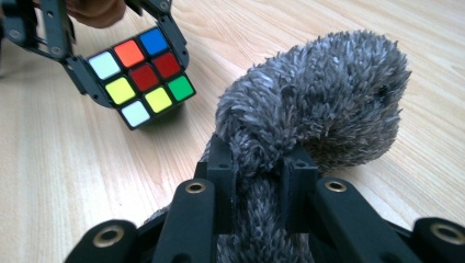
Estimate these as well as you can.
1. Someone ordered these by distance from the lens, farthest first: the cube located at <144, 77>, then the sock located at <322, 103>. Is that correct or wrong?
Correct
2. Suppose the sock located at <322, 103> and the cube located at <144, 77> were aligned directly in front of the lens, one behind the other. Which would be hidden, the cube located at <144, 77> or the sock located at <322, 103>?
The cube
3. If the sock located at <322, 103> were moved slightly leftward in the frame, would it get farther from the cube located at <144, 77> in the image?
No
